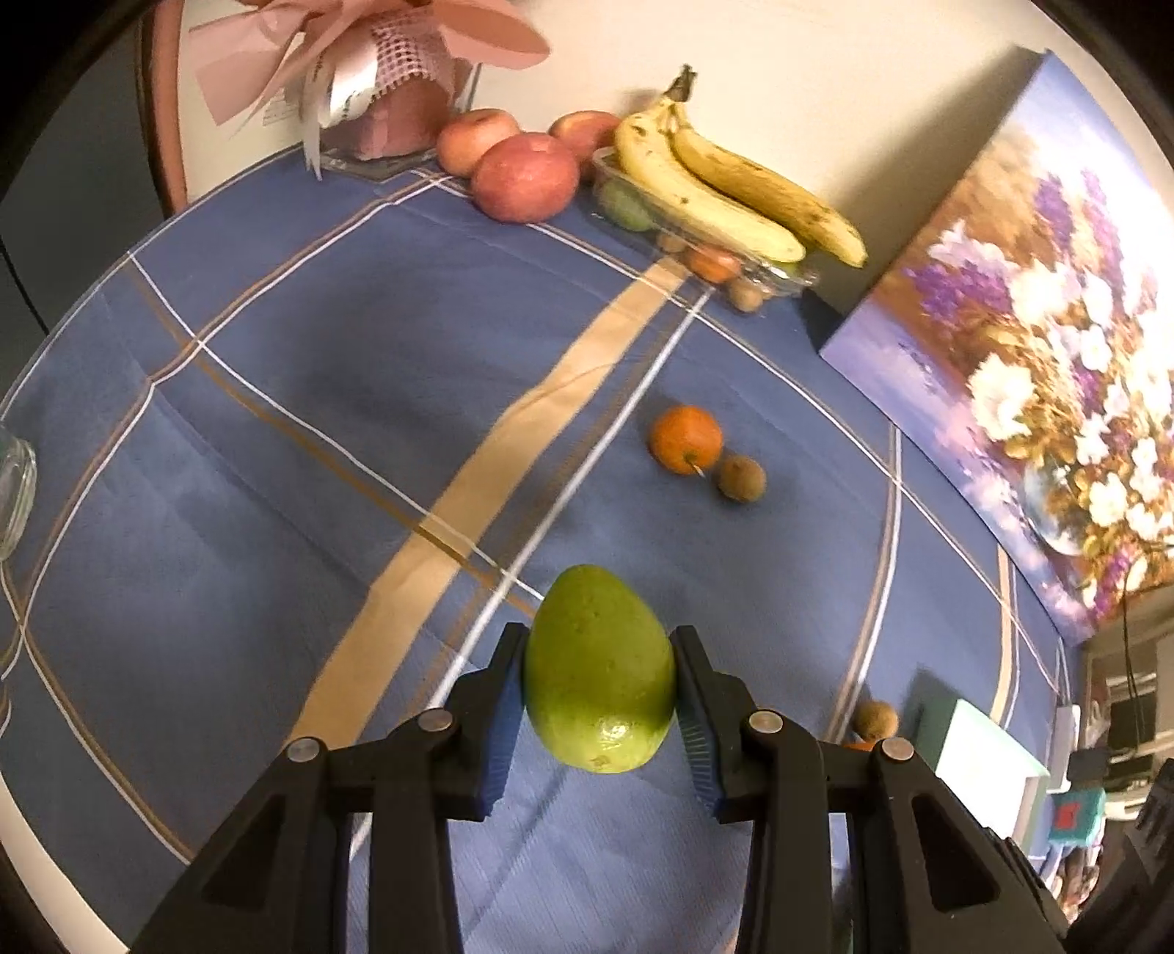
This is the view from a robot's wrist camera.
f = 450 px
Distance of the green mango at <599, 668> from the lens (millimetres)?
89 millimetres
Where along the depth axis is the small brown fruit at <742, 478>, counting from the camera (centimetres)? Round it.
22 centimetres
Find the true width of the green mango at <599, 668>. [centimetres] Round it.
3 centimetres
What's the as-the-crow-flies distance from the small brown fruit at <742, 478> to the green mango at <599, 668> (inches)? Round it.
6 inches
